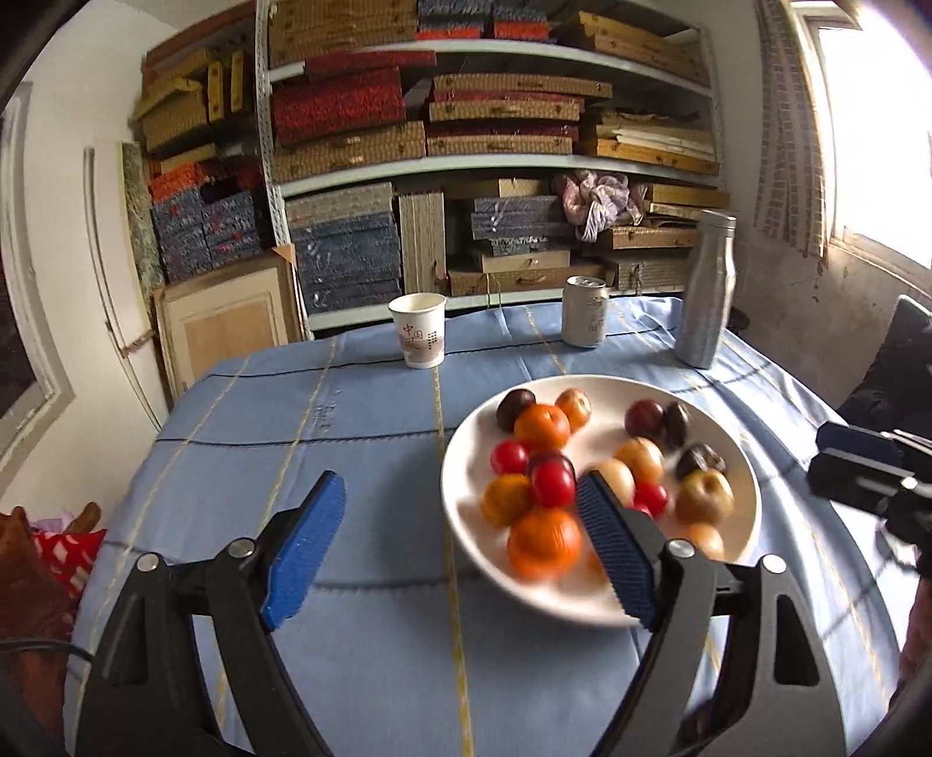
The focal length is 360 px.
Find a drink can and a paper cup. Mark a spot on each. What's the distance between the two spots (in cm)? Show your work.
Drink can: at (585, 312), depth ~ 44.4 cm
Paper cup: at (417, 329), depth ~ 42.7 cm
Gap across the image ~ 21.7 cm
Depth gap = 44.4 - 42.7 = 1.7 cm
Straight-line distance = sqrt(gap across the image**2 + depth gap**2) = sqrt(21.7**2 + 1.7**2) = 21.8 cm
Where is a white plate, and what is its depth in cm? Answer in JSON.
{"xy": [461, 466], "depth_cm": 26.9}
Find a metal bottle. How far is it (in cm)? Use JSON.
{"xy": [706, 289], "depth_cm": 36.4}
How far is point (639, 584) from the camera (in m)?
0.07
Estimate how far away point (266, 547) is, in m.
0.07
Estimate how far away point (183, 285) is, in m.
1.04
